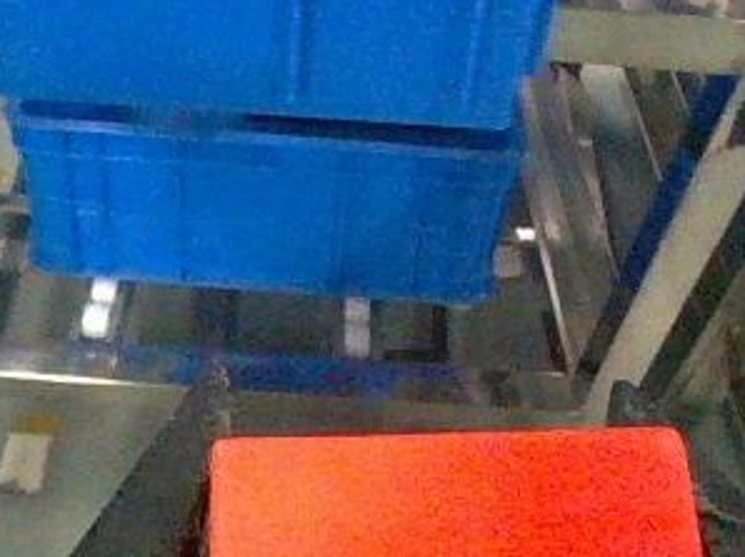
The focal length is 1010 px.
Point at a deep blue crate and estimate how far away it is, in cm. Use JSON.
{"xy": [256, 206], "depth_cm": 84.3}
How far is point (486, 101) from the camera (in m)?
0.395
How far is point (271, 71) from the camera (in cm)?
38.7
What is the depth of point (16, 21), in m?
0.378
